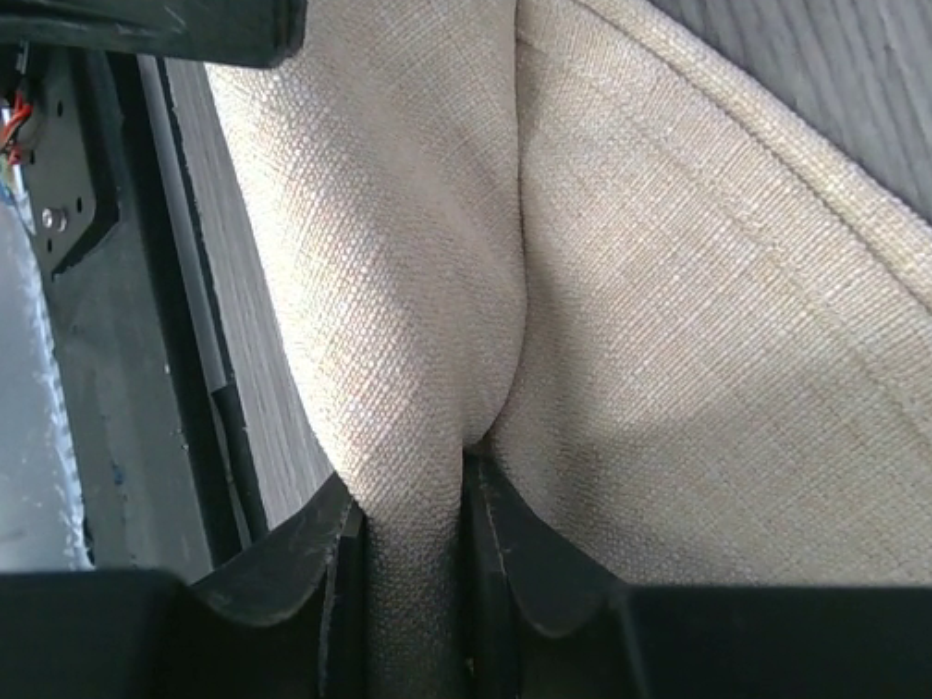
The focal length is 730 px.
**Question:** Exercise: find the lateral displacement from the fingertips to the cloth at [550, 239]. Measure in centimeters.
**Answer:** right by 2.3cm

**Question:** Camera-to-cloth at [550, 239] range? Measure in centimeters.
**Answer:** around 13.4cm

